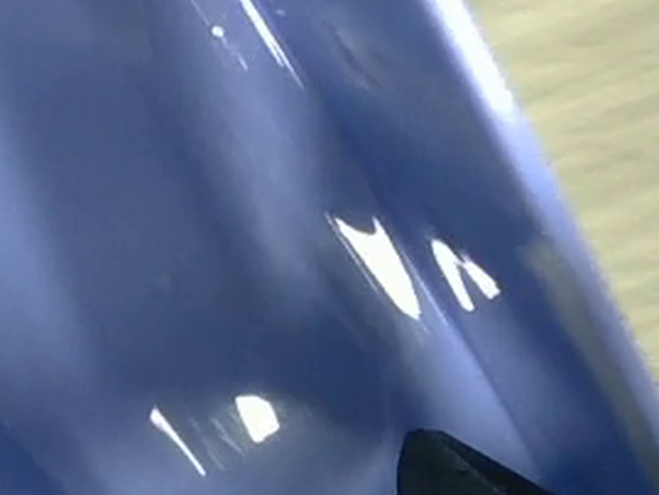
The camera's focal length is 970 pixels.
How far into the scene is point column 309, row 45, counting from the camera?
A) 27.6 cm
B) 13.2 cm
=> B)
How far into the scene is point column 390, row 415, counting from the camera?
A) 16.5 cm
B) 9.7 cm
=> A)
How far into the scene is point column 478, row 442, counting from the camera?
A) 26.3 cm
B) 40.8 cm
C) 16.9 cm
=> C)
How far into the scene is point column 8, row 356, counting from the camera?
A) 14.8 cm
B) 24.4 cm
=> A)
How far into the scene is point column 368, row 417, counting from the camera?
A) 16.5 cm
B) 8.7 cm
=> A)
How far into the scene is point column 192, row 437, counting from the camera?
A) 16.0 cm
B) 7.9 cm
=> A)
